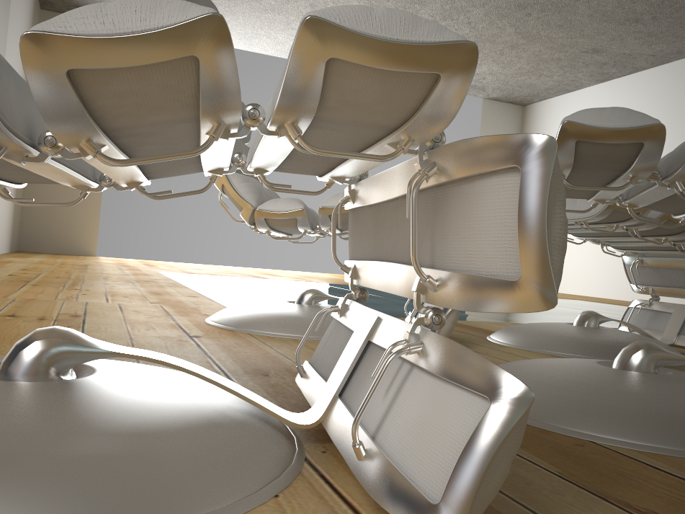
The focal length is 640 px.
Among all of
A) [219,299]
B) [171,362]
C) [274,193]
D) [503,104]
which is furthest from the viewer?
[503,104]

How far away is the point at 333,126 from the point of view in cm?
53

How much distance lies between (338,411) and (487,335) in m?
1.42

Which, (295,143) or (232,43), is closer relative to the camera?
(232,43)

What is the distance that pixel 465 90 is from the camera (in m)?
0.45

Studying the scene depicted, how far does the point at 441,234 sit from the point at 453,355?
108mm

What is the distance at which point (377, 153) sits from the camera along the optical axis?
1.99 feet

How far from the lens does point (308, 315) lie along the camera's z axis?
1634 mm

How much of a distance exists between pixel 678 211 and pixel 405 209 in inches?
29.1

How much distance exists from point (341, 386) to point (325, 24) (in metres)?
0.39

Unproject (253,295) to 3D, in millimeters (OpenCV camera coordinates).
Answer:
(-401, 172, 2895)

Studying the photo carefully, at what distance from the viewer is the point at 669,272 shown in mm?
1982

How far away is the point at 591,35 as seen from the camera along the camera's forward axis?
5.88 metres

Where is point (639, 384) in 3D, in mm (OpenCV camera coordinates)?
(424, 182, 915)

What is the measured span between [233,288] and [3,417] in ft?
9.01

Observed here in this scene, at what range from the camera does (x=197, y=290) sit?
9.41 feet

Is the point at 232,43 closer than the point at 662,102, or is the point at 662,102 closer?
the point at 232,43

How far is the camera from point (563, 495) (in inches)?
23.5

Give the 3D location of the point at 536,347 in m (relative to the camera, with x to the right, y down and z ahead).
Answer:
(0.51, 0.24, 1.68)

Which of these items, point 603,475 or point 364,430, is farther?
point 603,475

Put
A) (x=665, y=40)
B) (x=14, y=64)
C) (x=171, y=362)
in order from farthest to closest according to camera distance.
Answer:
(x=665, y=40)
(x=14, y=64)
(x=171, y=362)

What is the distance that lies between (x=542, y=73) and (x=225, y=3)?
358 centimetres

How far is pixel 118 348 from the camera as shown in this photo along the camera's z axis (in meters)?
0.65
